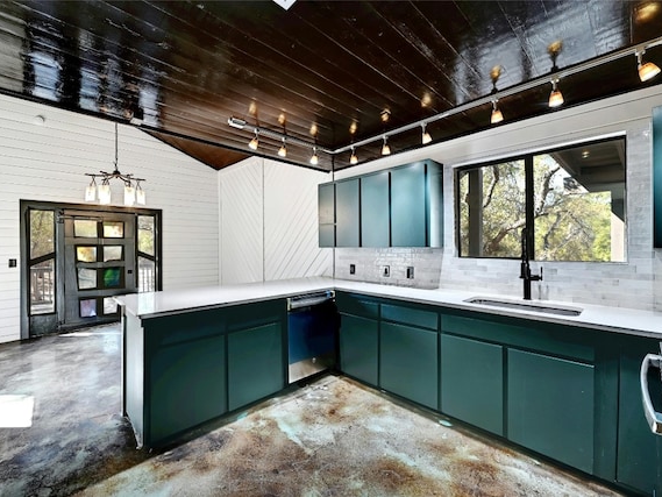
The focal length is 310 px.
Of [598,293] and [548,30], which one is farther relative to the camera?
[598,293]

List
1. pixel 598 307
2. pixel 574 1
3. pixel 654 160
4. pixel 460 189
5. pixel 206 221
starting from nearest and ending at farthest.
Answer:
1. pixel 574 1
2. pixel 654 160
3. pixel 598 307
4. pixel 460 189
5. pixel 206 221

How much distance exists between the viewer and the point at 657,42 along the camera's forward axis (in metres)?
1.60

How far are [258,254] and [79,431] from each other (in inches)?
143

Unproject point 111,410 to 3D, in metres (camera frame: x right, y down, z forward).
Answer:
(-1.90, 1.39, 2.58)

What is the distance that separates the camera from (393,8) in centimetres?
139

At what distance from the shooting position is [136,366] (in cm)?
208

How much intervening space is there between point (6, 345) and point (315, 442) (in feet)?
16.0

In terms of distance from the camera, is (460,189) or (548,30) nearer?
(548,30)

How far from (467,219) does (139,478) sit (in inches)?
130

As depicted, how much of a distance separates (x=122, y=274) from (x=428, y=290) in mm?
5304

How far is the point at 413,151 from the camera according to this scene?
134 inches

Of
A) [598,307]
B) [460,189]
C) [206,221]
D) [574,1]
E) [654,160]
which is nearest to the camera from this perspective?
[574,1]

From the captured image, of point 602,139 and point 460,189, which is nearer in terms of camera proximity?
point 602,139

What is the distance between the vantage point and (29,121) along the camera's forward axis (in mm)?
4411

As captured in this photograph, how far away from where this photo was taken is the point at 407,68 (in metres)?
1.89

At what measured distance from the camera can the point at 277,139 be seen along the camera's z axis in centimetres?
313

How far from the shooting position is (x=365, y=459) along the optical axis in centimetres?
202

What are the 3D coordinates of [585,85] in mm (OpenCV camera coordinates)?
(1711, -1098, 2126)

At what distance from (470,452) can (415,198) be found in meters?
2.06

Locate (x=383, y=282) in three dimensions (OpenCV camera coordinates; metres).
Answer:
(0.60, 0.39, 3.61)

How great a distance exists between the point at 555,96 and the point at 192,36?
6.69 ft

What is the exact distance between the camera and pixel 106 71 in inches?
71.3
